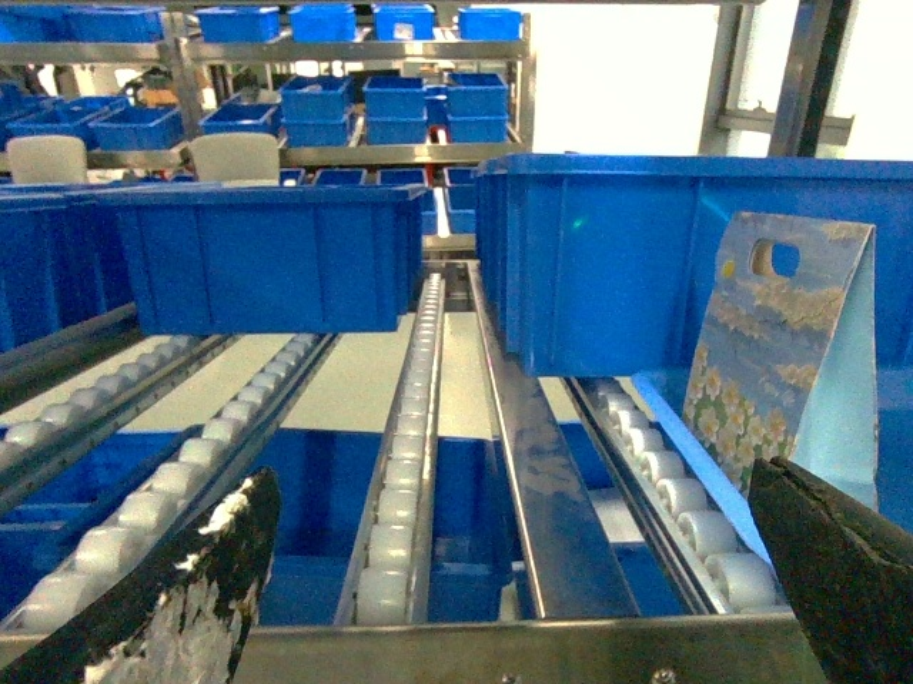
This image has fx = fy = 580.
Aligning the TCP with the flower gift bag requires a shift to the right.
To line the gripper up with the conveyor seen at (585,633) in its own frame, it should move 3 cm to the right and 13 cm down.
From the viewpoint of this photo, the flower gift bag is 29 cm away.
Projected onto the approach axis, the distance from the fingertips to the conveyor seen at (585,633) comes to 5 cm.
